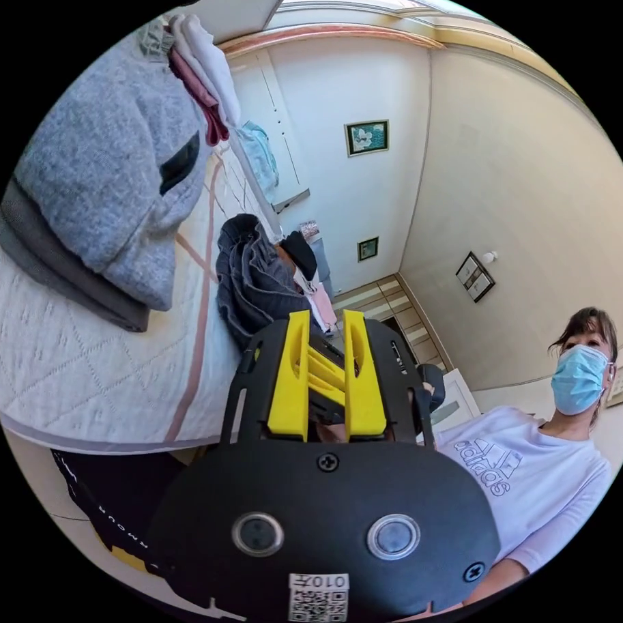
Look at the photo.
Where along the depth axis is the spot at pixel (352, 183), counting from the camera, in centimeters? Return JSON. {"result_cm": 240.4}
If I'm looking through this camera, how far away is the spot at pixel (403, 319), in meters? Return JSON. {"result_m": 4.411}
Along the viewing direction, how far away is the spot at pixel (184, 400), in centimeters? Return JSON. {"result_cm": 13.7}
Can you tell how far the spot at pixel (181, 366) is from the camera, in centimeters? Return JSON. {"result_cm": 14.1}
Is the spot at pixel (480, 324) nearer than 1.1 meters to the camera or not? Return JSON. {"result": false}
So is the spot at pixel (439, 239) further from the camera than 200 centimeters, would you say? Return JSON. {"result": true}
